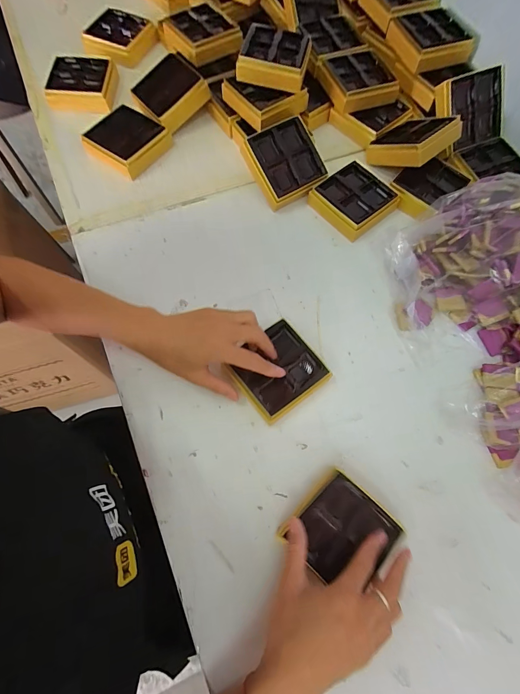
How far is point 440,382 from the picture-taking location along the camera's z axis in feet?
1.325

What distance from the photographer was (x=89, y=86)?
62.6 centimetres

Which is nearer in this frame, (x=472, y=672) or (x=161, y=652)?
(x=472, y=672)

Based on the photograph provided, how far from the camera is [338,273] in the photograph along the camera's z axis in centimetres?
46.6

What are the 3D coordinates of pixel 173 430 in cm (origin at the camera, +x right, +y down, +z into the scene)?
(-10.3, 10.3, 37.2)

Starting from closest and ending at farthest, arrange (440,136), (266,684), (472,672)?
1. (266,684)
2. (472,672)
3. (440,136)

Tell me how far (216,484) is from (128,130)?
56.4 centimetres

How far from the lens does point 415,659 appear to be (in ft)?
0.904

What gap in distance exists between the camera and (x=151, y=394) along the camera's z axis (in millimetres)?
390

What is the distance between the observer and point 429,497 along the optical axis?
0.340m

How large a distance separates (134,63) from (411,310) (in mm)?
687

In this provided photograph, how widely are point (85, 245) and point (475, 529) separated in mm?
625

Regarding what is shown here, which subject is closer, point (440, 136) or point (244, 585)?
point (244, 585)

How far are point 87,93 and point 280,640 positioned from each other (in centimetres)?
80.5

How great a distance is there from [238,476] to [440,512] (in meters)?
0.233

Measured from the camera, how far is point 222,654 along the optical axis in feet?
0.904

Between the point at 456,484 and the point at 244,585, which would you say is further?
the point at 456,484

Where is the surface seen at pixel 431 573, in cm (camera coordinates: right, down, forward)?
(18.2, 24.3, 30.5)

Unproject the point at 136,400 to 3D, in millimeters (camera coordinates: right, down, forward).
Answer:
(-150, 69, 385)

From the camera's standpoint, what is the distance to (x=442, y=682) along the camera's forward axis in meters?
0.268

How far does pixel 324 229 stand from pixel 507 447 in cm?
37.9

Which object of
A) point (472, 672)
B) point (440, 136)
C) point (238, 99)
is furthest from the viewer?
point (238, 99)

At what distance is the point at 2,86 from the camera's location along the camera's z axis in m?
1.134
